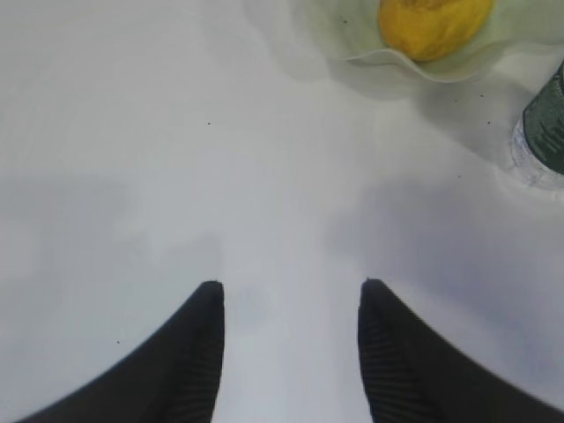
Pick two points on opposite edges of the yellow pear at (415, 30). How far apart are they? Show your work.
Actual size: about 6.2 cm
Opposite edges: (380, 30), (478, 30)
Size in pixels = 478 - 380 = 98 px
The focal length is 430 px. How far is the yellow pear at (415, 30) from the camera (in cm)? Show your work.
Depth = focal length * actual size / size in pixels = 430 * 6.2 / 98 = 27.2 cm
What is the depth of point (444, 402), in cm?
6.6
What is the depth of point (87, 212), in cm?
31.3
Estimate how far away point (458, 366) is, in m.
0.08
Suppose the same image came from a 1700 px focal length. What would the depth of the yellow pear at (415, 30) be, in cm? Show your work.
Depth = focal length * actual size / size in pixels = 1700 * 6.2 / 98 = 107.6 cm
